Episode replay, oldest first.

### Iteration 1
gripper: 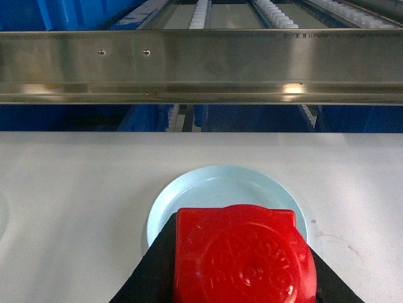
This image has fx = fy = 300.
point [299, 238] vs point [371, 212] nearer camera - Point [299, 238]
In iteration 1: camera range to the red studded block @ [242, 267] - 0.063 m

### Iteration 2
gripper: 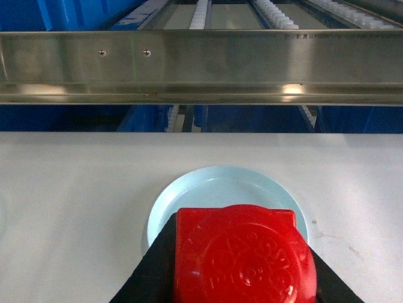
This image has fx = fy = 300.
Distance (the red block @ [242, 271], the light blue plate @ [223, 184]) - 0.353 m

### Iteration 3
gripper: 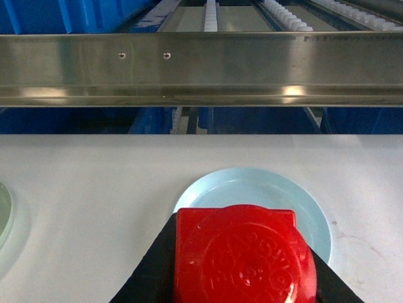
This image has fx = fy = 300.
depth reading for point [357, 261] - 0.339 m

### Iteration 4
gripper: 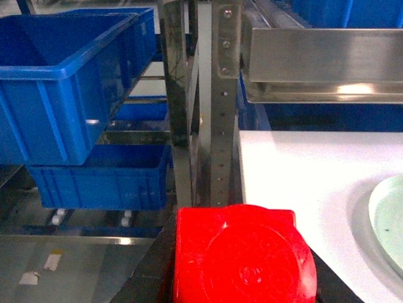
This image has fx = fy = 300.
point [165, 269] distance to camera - 0.069 m
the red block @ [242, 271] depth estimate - 0.065 m
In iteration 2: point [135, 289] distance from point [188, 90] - 0.370 m

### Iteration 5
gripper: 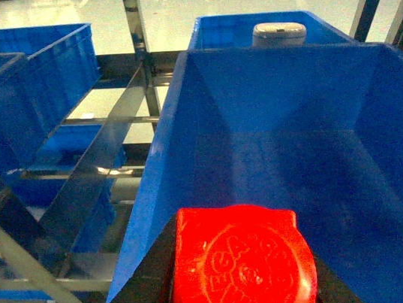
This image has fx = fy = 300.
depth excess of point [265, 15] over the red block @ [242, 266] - 0.800 m
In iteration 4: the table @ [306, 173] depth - 0.431 m

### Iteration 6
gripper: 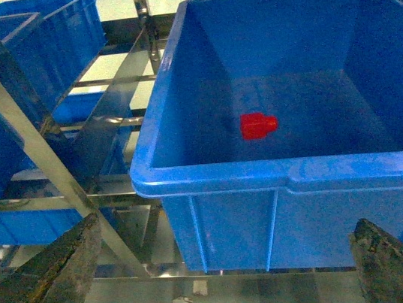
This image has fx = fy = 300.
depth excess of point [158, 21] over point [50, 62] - 0.331 m
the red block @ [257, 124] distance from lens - 0.504 m
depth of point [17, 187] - 0.476 m
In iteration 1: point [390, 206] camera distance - 0.394 m
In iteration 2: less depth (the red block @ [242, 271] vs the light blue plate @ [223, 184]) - The red block
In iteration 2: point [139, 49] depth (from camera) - 0.378 m
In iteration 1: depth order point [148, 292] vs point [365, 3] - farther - Point [365, 3]
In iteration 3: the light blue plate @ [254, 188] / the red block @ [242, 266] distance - 0.356 m
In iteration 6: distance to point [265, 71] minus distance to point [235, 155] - 0.165 m
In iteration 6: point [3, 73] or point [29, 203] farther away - Point [29, 203]
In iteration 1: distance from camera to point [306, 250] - 0.068 m
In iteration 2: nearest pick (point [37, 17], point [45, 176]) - Point [37, 17]
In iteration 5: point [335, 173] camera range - 0.507 m
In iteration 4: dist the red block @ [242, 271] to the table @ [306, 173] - 0.392 m
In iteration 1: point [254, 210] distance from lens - 0.075 m
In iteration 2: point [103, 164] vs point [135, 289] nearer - Point [135, 289]
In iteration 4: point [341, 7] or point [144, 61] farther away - Point [144, 61]
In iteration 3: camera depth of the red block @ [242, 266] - 0.064 m
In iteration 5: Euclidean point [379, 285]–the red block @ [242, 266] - 0.372 m
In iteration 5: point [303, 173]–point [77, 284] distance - 0.380 m
